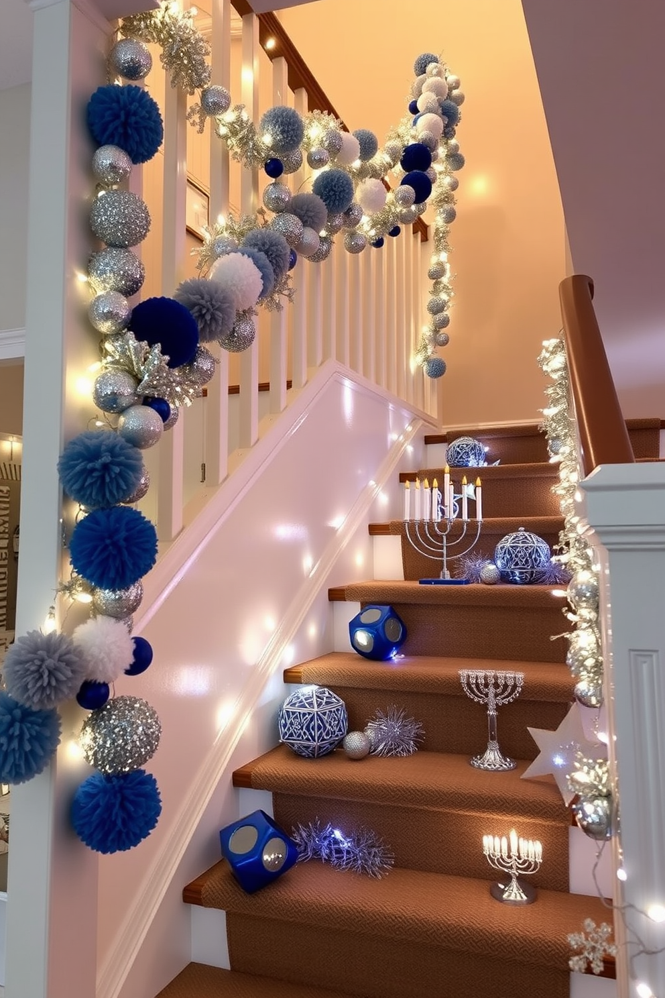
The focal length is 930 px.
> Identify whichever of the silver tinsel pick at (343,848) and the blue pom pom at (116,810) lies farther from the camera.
the silver tinsel pick
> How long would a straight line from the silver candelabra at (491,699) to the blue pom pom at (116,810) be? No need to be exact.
3 feet
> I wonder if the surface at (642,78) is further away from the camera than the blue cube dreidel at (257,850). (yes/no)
yes
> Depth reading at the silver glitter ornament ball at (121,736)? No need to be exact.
4 feet
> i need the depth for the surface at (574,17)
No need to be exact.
6 feet
